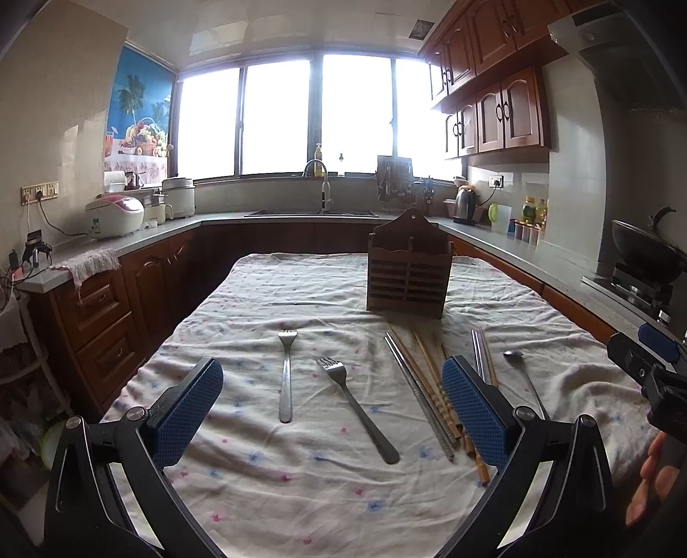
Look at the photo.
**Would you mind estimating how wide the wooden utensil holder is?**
14.6 centimetres

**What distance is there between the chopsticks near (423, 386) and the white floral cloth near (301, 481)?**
18.0 centimetres

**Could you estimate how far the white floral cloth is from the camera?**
17.0 centimetres

